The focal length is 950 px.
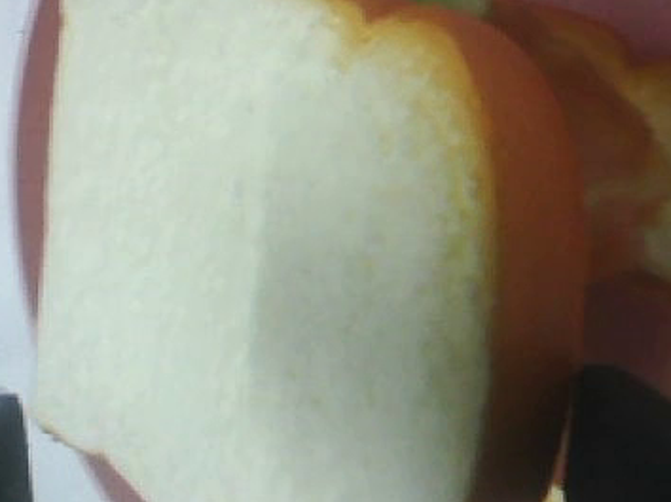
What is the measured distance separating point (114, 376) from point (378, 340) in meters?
0.05

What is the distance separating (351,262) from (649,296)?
7.8 cm

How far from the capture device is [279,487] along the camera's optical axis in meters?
0.11

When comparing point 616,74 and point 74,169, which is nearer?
point 74,169

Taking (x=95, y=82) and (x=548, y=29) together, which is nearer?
(x=95, y=82)

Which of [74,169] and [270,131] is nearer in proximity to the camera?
[270,131]

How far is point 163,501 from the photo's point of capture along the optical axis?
4.88 inches

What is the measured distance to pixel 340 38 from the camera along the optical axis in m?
0.10

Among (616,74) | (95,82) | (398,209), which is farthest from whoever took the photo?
(616,74)

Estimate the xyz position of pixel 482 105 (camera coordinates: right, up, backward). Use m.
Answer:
(0.014, 0.014, -0.091)

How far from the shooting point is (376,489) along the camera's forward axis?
0.10 metres

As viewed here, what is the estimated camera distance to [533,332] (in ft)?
0.32

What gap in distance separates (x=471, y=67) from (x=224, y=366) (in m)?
0.05

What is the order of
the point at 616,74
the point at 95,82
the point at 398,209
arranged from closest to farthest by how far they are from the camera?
the point at 398,209 < the point at 95,82 < the point at 616,74

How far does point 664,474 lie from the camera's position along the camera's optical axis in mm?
95

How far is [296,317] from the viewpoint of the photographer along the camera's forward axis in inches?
4.15

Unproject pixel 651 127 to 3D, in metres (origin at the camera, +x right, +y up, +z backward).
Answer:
(0.050, 0.020, -0.155)

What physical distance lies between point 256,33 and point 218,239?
25mm

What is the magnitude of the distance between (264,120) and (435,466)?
0.04 m

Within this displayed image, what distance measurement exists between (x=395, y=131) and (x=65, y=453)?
250 mm

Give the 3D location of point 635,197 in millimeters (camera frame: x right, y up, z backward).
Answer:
(48, 9, -156)

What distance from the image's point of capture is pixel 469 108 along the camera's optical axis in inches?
3.54

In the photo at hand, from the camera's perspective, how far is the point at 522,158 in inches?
3.73
